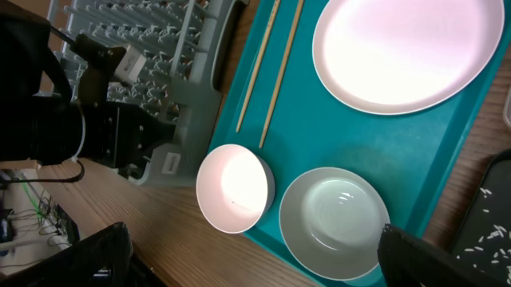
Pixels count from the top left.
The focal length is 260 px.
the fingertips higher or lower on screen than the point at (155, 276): Higher.
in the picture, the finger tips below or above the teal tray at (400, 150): Below.
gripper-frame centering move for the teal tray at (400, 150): Right by 16.8 centimeters, down by 6.0 centimeters.
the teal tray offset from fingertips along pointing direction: 19.5 centimeters.
